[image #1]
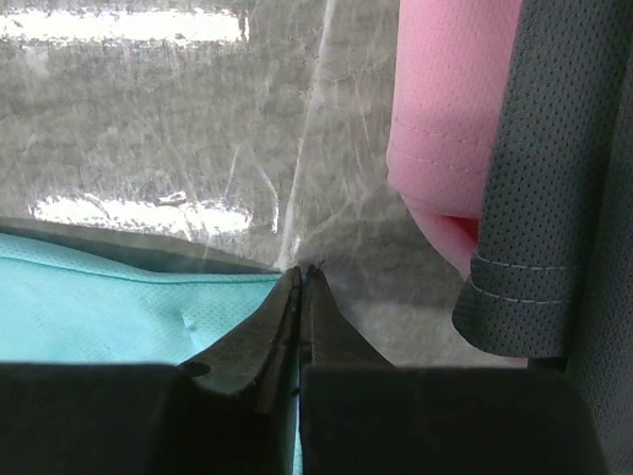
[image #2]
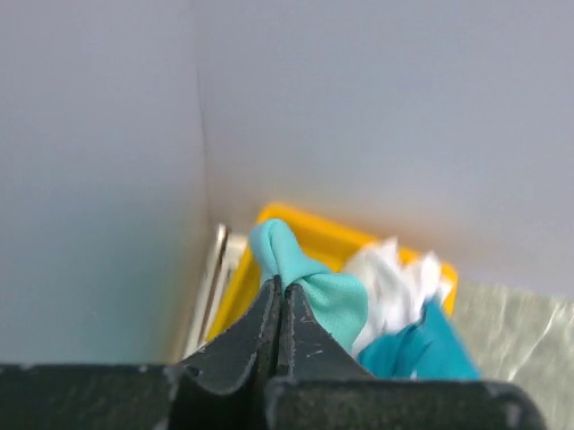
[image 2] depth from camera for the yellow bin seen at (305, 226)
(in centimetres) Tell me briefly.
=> Roughly 54.0 cm.
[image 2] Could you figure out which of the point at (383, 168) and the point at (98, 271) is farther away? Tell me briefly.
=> That would be the point at (383, 168).
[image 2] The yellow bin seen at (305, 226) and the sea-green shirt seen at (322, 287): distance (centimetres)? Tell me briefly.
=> About 38.8 cm.
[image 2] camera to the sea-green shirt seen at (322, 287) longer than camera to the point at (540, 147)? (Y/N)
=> N.
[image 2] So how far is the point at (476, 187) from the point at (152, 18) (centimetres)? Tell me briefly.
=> Straight line: 33.4 cm.
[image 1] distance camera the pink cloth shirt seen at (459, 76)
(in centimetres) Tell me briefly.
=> Approximately 10.1 cm.
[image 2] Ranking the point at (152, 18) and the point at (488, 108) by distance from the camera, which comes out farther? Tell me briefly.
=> The point at (488, 108), I'd say.
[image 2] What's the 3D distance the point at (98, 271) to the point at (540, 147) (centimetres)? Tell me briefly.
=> 36.9 cm or so.
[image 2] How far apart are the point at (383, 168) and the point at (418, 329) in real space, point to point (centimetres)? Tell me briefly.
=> approx 17.2 cm
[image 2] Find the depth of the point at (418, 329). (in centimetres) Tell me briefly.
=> Depth: 45.7 cm.
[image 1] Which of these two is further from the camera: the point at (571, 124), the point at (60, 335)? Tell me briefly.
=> The point at (60, 335) is deeper.
